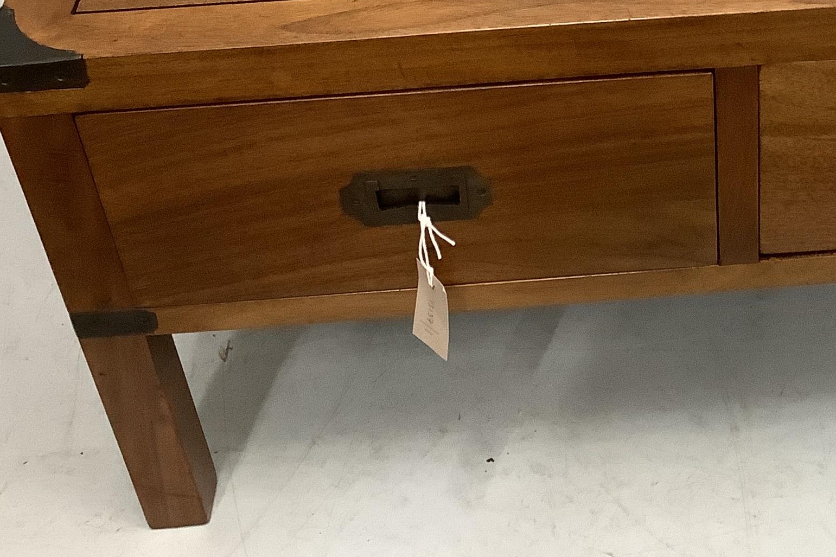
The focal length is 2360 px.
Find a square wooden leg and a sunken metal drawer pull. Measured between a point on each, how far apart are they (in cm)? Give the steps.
Square wooden leg: at (155, 426), depth ≈ 153.0 cm
Sunken metal drawer pull: at (412, 192), depth ≈ 146.5 cm
Gap across the image ≈ 23.5 cm
Depth gap = 153.0 - 146.5 = 6.5 cm
Distance = √(gap across the image² + depth gap²) = √(23.5² + 6.5²) = 24.4 cm
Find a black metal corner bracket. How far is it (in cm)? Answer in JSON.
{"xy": [24, 61], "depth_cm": 136.3}
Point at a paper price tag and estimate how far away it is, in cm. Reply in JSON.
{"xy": [432, 290], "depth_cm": 149.4}
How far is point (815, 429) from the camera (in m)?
1.649
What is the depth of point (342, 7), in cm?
139.0
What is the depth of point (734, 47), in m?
1.403
